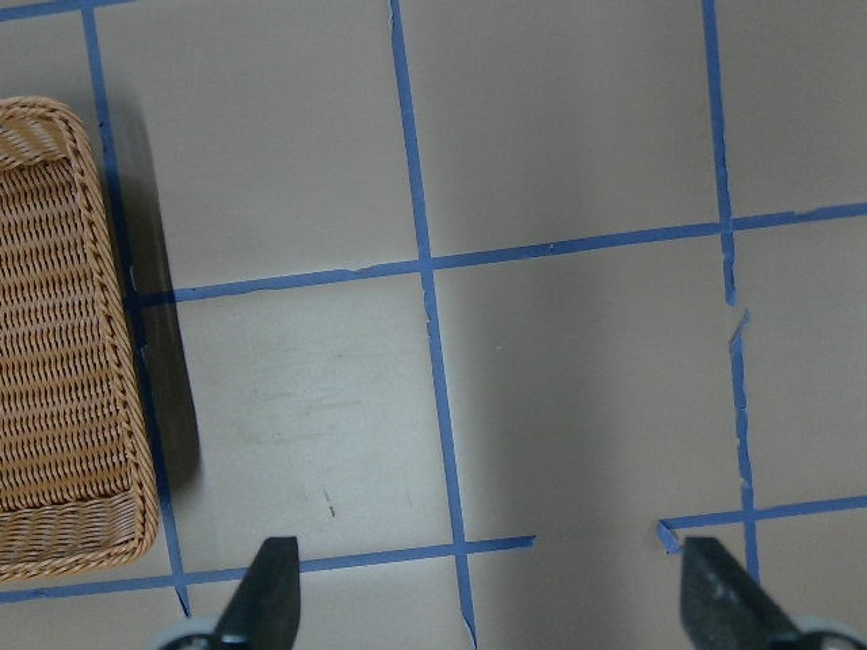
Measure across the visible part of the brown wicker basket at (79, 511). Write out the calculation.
True size ≈ 32.2 cm
Edge pixels: (79, 121), (79, 570)
Apparent size = 570 - 121 = 449 px
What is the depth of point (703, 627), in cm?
13.3
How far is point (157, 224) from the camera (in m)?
0.504
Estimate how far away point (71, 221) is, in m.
0.493
